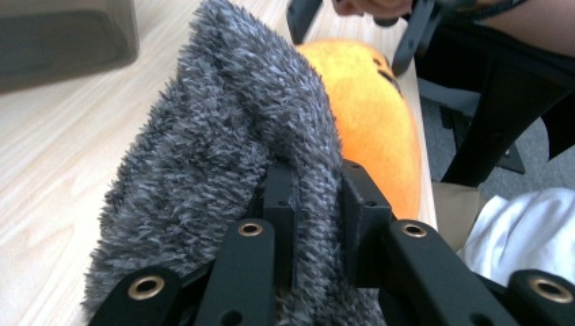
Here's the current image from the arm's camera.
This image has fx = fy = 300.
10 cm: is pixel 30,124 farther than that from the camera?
Yes
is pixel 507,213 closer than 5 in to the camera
No
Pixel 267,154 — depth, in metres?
0.095 m
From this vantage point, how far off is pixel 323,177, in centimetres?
8.5 cm
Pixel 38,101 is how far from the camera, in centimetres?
23.4 cm
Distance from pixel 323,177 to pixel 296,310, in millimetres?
37 mm
